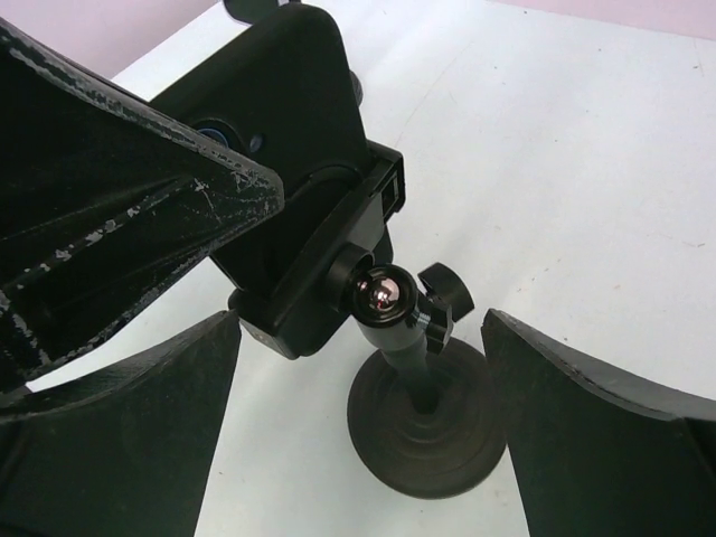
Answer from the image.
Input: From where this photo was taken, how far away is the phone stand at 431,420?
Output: 30.3 centimetres
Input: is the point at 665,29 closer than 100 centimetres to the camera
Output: yes
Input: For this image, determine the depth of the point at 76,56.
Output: 61.1 centimetres
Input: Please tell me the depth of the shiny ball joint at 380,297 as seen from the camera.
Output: 16.7 centimetres
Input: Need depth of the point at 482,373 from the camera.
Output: 31.7 centimetres
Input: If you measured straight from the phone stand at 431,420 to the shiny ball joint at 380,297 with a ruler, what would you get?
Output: 17.0 centimetres
